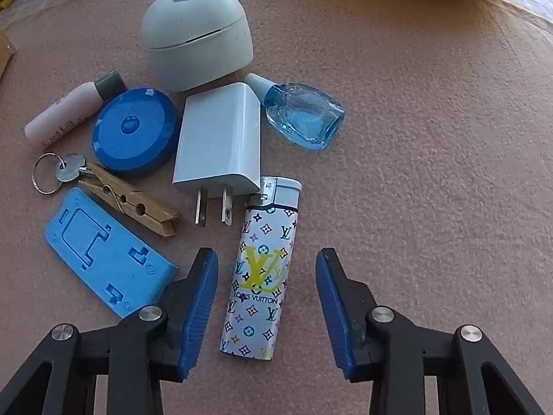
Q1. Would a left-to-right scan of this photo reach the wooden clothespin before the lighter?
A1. yes

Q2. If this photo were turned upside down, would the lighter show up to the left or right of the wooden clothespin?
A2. left

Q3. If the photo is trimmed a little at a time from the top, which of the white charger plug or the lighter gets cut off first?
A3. the white charger plug

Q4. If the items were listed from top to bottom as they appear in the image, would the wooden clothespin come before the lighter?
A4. yes

